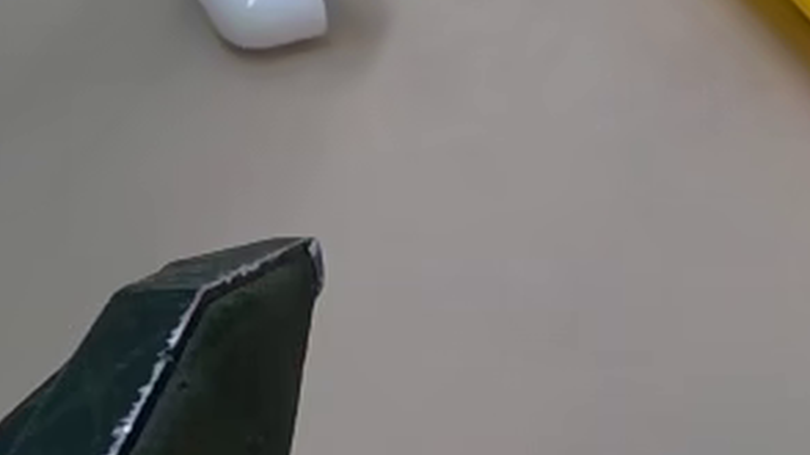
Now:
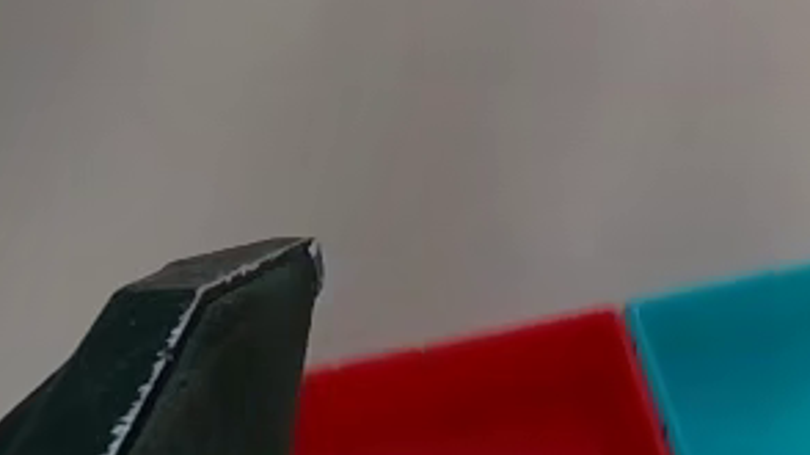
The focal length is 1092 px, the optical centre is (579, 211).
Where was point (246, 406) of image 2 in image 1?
on the gripper
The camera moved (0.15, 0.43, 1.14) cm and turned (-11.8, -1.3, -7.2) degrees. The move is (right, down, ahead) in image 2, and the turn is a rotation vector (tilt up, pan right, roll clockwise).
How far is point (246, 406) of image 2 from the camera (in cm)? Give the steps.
Same point in image 1: it moves with the camera, so can't triangulate
Depth ≈ 8.0 cm
